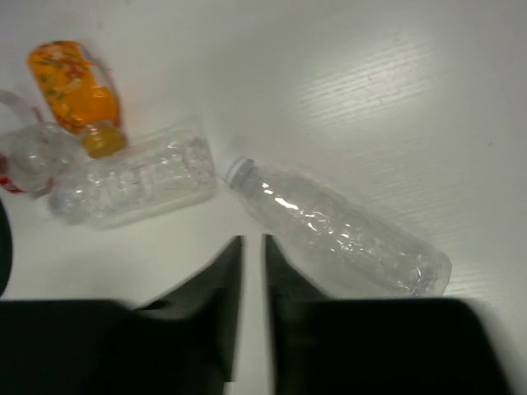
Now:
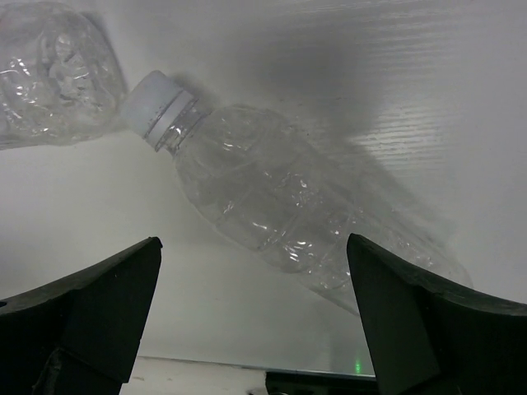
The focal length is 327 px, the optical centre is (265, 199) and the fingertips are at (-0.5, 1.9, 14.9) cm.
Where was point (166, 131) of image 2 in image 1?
[236, 174]
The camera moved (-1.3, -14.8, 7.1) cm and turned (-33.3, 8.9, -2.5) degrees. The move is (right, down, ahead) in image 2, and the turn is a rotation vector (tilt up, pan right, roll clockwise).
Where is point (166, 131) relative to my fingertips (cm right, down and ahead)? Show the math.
Match in image 1: (236, 174)
Lens distortion: small
Corrected for the turn = (236, 174) rotated by (33.3, -8.9, 2.5) degrees = (174, -62)
Shift in y = -62 - 131 = -193 px
Pixels from centre = -62 - 199 = -261 px
Depth = (focal length * move down - pixels from centre * move ahead) / shift = (327 * (-14.8) - (-261) * 7.1) / (-193) = (-4839.6 - (-1853.1)) / (-193) = -2986.5 / (-193) = 15.5 cm
Right of the camera = (x - centre x) * depth / focal length = (166 - 265) * 15.5 / 327 = -4.7 cm
Down from the camera = (y - centre y) * depth / focal length = (131 - 199) * 15.5 / 327 = -3.2 cm
From the fingertips = (right, down, depth) - fingertips = (-4.7, -3.2, 15.5) - (-0.5, 1.9, 14.9) = (-4.2, -5.1, 0.6) cm
If I closed now, would that point be between the fingertips? no
